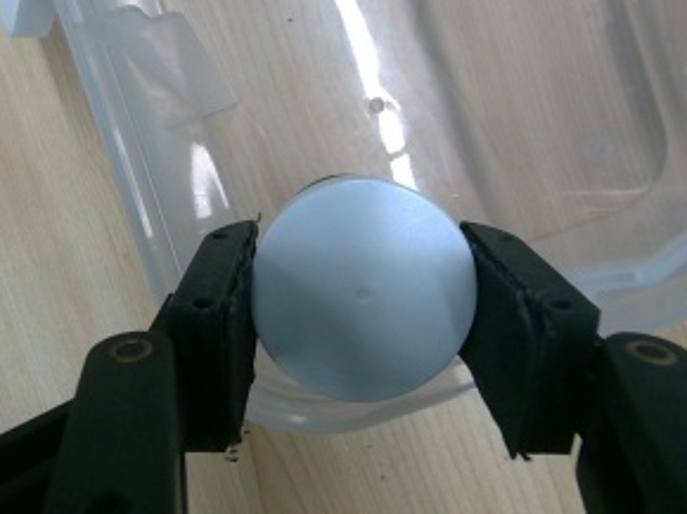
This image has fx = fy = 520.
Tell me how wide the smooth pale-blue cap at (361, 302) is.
3.8 cm.
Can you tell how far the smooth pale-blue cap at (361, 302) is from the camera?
8.8 cm.
